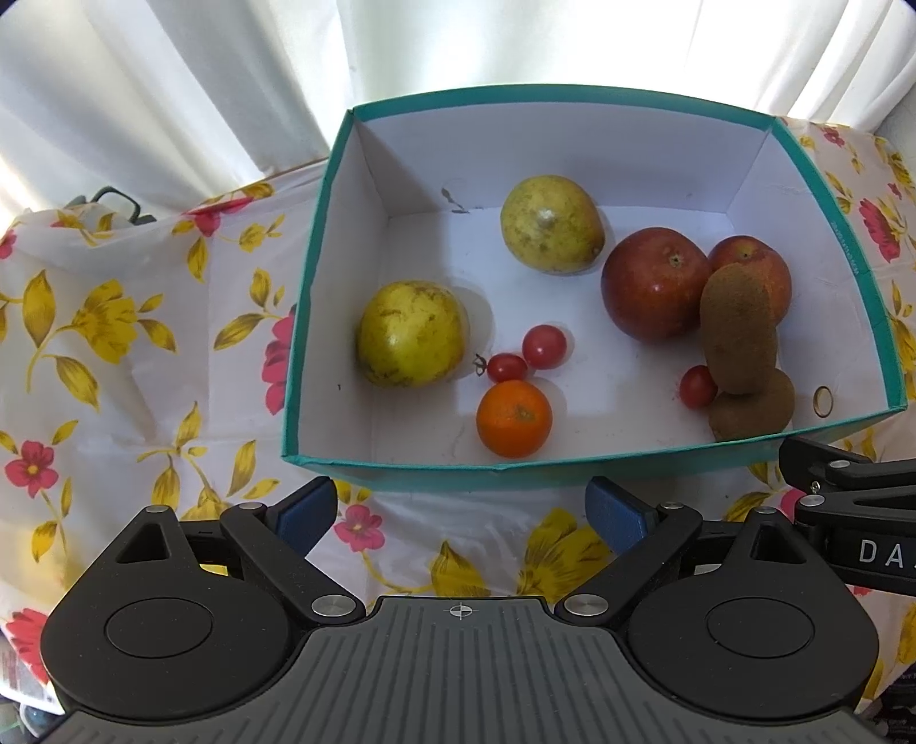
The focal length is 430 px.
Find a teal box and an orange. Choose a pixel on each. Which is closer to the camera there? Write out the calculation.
Teal box: at (421, 174), depth ≈ 27.4 cm
Orange: at (513, 411), depth ≈ 21.8 cm
Comparison: 21.8 < 27.4
Closer: orange
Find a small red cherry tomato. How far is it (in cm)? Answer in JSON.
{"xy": [698, 391], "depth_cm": 22.4}
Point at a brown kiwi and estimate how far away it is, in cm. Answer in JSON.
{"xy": [736, 316], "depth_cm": 18.5}
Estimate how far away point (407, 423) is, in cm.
25.9
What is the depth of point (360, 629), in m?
0.055
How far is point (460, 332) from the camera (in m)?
0.235
